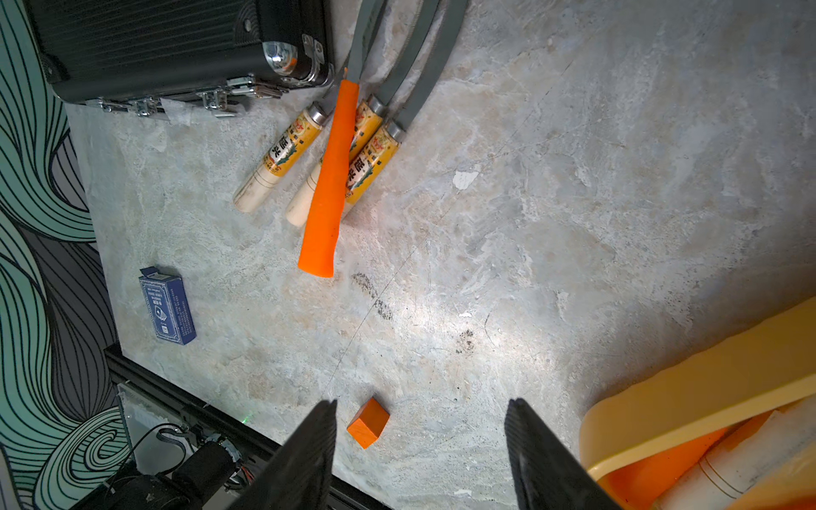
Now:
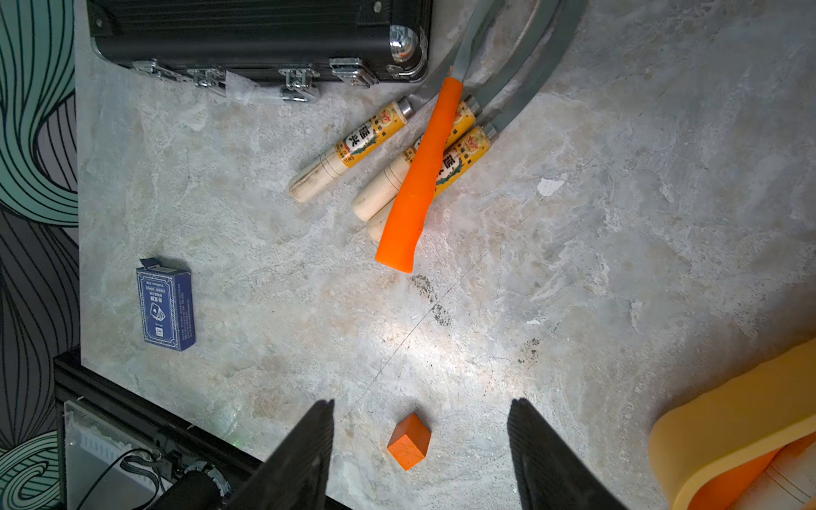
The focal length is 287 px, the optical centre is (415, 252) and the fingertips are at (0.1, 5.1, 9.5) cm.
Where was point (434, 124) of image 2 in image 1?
[334, 132]
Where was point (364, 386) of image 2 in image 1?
[329, 374]
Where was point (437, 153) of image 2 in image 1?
[341, 160]
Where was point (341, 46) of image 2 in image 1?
[230, 67]
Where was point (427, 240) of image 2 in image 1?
[360, 239]
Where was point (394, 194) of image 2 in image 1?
[311, 203]
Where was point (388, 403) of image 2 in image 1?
[351, 388]
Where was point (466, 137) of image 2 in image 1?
[373, 139]
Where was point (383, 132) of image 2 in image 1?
[300, 141]
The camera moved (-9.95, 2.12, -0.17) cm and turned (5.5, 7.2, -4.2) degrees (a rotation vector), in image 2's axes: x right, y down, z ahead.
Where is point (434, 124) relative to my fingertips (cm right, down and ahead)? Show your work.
Match in image 1: (334, 132)
Lens distortion: small
Without the rotation = (334, 132) rotated by (-5.5, -7.2, 4.2) degrees = (305, 152)
Shift in x = 305 - 434 = -129 px
Pixels from centre = 305 - 415 = -110 px
Depth = (focal length × move right - pixels from centre × move ahead) / shift = (287 × (-9.95) - (-110) × (-0.17)) / (-129) = (-2855.65 - 18.7) / (-129) = -2874.35 / (-129) = 22.3 cm
Right of the camera ≈ 1.5 cm
Down from the camera ≈ -9.3 cm
Offset = (right, down, depth) - fingertips = (1.5, -9.3, 22.3) - (0.1, 5.1, 9.5) = (1.4, -14.4, 12.8) cm
If I closed now, would that point be between the fingertips? no
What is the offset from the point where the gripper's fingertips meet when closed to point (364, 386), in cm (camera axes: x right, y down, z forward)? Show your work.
Match in image 1: (329, 374)
Lens distortion: small
Without the rotation = (329, 374) rotated by (-5.5, -7.2, 4.2) degrees = (272, 407)
Shift in x = 272 - 364 = -92 px
Pixels from centre = 272 - 415 = -143 px
Depth = (focal length × move right - pixels from centre × move ahead) / shift = (287 × (-9.95) - (-143) × (-0.17)) / (-92) = (-2855.65 - 24.31) / (-92) = -2879.96 / (-92) = 31.3 cm
Right of the camera ≈ -5.6 cm
Down from the camera ≈ 13.8 cm
Offset = (right, down, depth) - fingertips = (-5.6, 13.8, 31.3) - (0.1, 5.1, 9.5) = (-5.7, 8.7, 21.8) cm
If I closed now, would that point be between the fingertips? no
